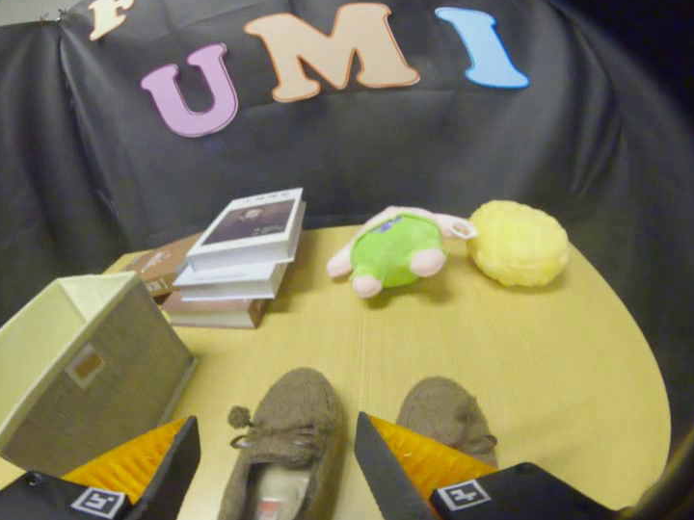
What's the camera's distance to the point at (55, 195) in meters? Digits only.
0.666

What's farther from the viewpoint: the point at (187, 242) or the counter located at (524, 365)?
point at (187, 242)

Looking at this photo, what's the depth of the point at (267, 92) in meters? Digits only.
0.700

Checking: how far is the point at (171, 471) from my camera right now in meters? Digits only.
0.074

